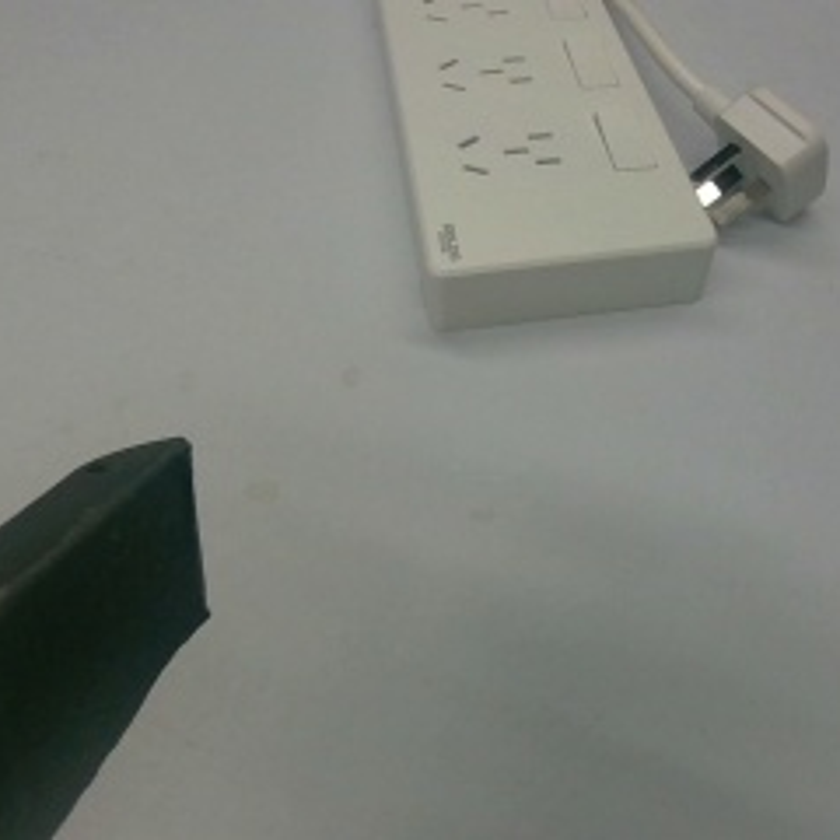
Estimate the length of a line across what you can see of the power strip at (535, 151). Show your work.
Physical span ~ 8.3 cm
Edges: (411, 170), (664, 133)
Span in pixels = sqrt((664 - 411)**2 + (170 - 133)**2) = 256 px
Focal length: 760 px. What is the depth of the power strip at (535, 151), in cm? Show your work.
Distance = focal length * physical span / span in pixels = 760 * 8.3 / 256 = 24.6 cm
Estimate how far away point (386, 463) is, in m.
0.207
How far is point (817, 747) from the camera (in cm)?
16.9
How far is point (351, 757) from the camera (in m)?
0.166
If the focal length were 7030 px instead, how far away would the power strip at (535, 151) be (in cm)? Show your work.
Distance = focal length * physical span / span in pixels = 7030 * 8.3 / 256 = 227.9 cm
